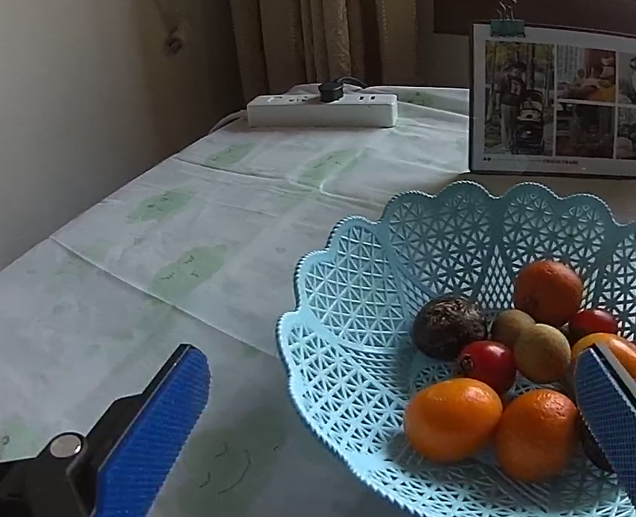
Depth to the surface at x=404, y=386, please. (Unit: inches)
That's 8.6 inches.
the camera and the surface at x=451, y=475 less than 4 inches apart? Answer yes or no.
No.
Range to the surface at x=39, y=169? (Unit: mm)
620 millimetres from the camera.
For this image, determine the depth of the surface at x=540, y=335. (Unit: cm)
The depth is 19.1 centimetres.
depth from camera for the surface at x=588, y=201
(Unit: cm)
23.7 centimetres or so.
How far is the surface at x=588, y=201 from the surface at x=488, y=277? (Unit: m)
Around 0.078 metres.
